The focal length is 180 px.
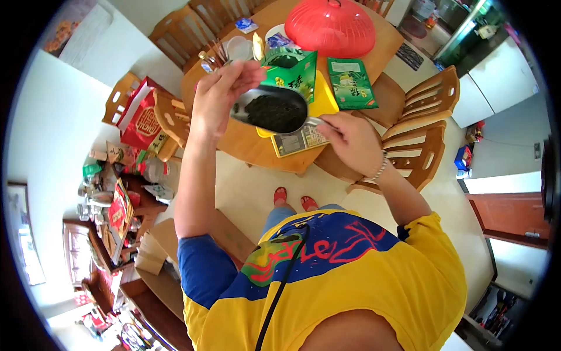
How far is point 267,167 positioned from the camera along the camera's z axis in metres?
0.700

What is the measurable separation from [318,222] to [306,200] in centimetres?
98.3

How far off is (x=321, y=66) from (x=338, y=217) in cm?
67.2

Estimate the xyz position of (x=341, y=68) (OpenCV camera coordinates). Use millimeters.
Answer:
(271, -498, 670)

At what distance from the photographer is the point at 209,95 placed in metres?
0.200

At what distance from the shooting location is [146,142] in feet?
3.147

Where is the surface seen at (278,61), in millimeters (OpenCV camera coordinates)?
(-8, -293, 380)

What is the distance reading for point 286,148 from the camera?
655mm

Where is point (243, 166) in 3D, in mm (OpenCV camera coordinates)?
(-326, -97, 1507)

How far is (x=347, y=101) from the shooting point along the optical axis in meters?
0.657

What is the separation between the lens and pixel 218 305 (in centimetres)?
17.4

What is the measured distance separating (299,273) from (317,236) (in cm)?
12.1

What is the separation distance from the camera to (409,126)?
0.752m

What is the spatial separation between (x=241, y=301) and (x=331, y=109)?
605mm

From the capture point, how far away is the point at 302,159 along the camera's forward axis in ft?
2.222

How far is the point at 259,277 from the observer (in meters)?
0.249

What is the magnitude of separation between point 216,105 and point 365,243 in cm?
30.2
